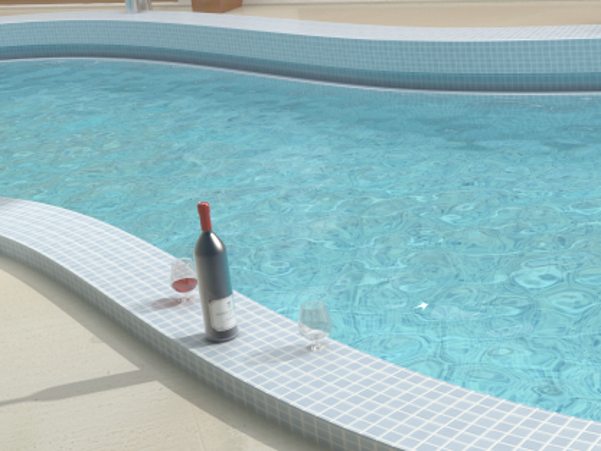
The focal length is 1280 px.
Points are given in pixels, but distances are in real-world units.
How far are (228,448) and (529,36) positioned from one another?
465 cm

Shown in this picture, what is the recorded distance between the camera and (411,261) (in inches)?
210

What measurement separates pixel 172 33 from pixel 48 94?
1063 mm

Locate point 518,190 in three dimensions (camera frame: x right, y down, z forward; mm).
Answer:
(1004, -165, 6024)

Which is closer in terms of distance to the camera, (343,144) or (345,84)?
(343,144)

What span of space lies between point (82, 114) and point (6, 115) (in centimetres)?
63

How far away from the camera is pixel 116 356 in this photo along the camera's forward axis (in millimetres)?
4151

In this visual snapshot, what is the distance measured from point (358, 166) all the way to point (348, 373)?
10.1ft

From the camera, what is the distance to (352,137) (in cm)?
720

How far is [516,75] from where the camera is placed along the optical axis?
25.3 ft

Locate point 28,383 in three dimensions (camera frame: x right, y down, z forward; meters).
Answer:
(-0.86, 0.50, 4.03)

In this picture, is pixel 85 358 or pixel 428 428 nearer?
pixel 428 428

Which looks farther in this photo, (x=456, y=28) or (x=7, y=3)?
(x=7, y=3)

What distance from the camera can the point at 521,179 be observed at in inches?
243

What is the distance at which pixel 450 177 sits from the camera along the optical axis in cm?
632

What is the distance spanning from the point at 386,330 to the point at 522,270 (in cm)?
71

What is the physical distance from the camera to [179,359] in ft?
13.2

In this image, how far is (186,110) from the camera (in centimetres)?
828

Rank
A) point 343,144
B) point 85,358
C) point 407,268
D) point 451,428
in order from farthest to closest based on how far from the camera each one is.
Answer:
point 343,144
point 407,268
point 85,358
point 451,428

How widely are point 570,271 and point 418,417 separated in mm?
1842

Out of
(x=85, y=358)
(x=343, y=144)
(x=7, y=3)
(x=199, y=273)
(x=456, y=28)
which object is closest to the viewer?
(x=199, y=273)

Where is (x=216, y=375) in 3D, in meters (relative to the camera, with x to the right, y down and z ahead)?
(-0.25, 0.44, 3.82)

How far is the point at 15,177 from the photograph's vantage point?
23.7 ft
